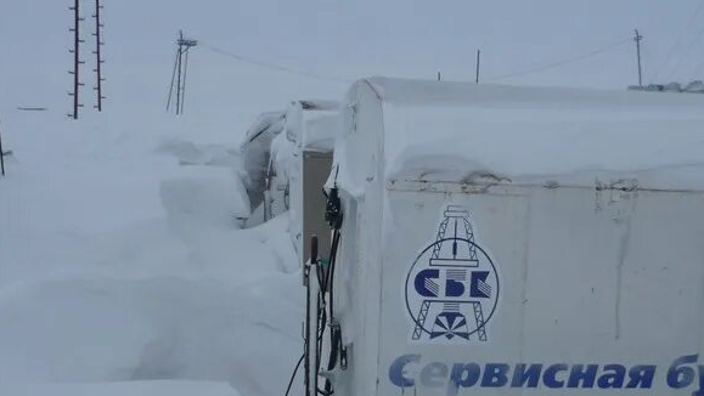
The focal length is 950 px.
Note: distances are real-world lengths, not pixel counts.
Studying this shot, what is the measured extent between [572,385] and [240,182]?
14.9 metres

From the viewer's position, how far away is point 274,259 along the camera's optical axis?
13.4m

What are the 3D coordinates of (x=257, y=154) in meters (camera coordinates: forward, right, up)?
(21.13, -2.09, 0.95)

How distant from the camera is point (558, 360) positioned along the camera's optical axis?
5.18 metres

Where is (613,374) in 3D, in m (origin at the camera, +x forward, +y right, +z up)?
(5.21, 1.46, -0.98)

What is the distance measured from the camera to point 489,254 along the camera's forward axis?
511cm

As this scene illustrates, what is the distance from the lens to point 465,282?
5121 mm

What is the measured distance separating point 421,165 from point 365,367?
1358 millimetres

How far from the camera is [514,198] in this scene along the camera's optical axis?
512 cm

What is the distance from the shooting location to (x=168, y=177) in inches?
728

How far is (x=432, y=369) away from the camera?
513cm

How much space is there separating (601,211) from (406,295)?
1163 mm

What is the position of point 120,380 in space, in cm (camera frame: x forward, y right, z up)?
(764, -186, -148)

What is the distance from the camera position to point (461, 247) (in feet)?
16.7

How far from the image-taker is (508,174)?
5.12 metres
